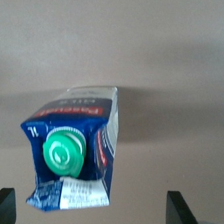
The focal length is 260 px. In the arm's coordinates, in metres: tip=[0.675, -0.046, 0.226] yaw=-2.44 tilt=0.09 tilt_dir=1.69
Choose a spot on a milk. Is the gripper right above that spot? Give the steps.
Milk: pixel (75, 148)
Where the gripper would land: (95, 184)
Gap right in the image ~ -0.013 m
Gap up in the image ~ 0.029 m
Image right, in the arm's axes = (cos(yaw), sin(yaw)) = (cos(-2.44), sin(-2.44)) = (-0.764, -0.645)
Image up, in the arm's axes = (-sin(yaw), cos(yaw)) = (0.645, -0.764)
Move = gap right * image right + gap up * image up = -0.013 * (-0.764, -0.645) + 0.029 * (0.645, -0.764) = (0.029, -0.014) m
New position = tip + move = (0.675, -0.046) + (0.029, -0.014) = (0.704, -0.060) m
Distance to move = sqrt(0.029**2 + (-0.014)**2) = 0.032 m
Lined up (within 0.02 m)? 0.032 >= 0.02, so no
